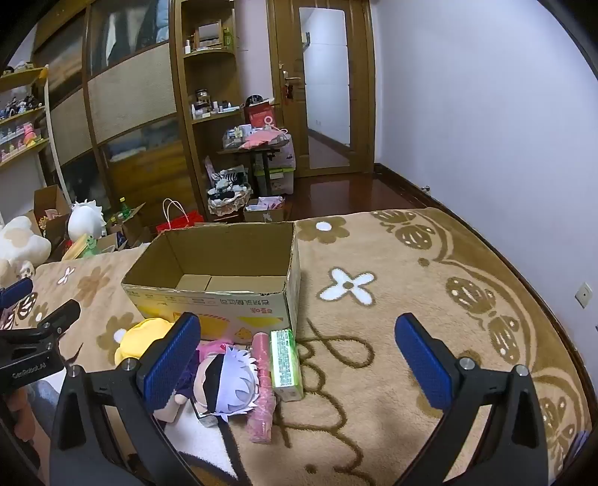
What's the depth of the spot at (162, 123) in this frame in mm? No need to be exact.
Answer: 1131
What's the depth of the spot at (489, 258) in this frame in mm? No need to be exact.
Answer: 397
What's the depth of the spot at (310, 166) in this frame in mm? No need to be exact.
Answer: 2050
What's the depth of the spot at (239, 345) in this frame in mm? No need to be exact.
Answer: 302
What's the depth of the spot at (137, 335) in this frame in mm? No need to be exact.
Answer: 236
